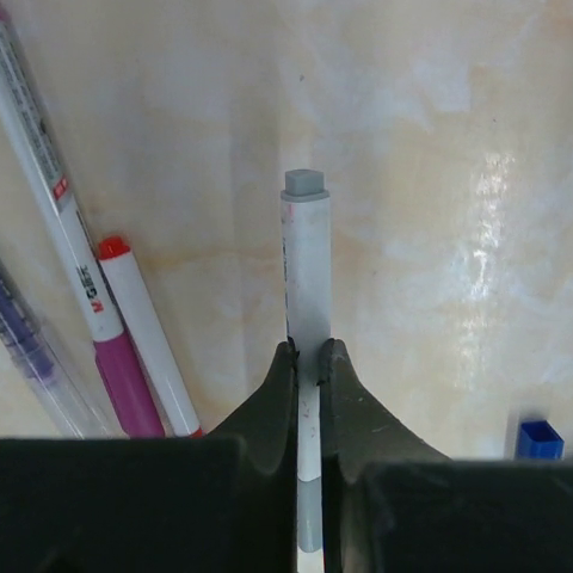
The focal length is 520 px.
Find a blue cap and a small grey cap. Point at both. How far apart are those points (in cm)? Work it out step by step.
Blue cap: pixel (540, 442), depth ≈ 19.1 cm
Small grey cap: pixel (305, 179), depth ≈ 13.1 cm
Difference across the image ≈ 12.1 cm
Depth difference = 19.1 − 13.1 = 6.0 cm
Straight-line distance = √(difference across the image² + depth difference²) = √(12.1² + 6.0²) = 13.5 cm
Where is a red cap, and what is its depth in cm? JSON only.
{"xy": [115, 247], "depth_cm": 15.7}
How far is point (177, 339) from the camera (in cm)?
17.5
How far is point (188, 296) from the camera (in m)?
0.17
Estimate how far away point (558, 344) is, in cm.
19.0
